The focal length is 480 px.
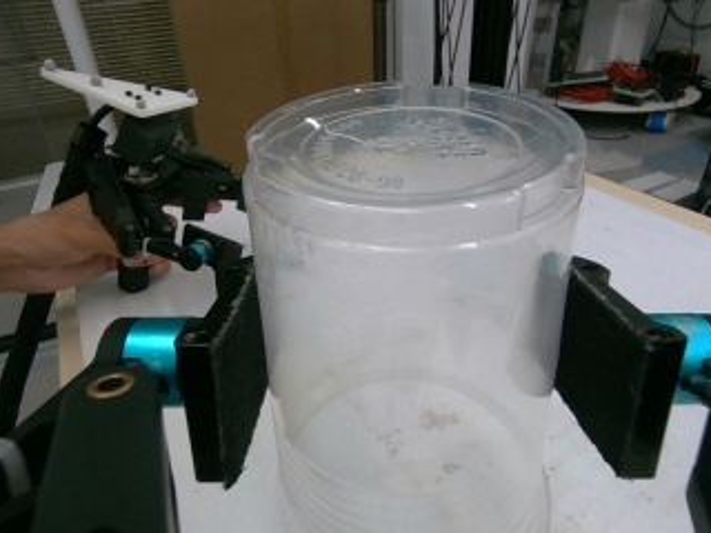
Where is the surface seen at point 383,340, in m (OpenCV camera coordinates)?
(0.004, 0.011, 0.071)

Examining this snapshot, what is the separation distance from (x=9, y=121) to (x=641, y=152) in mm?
2752

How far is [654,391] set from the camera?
6.8 centimetres

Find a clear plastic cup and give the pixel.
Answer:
(412,300)

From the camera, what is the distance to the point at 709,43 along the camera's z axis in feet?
9.359

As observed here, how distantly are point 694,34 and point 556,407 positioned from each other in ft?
11.730

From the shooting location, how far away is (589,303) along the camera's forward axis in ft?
0.269

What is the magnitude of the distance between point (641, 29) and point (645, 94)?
0.500 m

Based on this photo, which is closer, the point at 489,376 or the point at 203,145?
the point at 489,376

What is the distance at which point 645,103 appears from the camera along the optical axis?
8.343ft

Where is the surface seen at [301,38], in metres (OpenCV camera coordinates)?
(-0.200, -0.841, 1.776)

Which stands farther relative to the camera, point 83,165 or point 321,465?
point 83,165

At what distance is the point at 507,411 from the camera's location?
0.268 ft

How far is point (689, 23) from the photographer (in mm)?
2893

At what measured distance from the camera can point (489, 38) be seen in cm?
134.3

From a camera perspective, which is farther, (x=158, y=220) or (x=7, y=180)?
(x=7, y=180)

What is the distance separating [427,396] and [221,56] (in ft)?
5.999

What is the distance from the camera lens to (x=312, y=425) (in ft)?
0.274
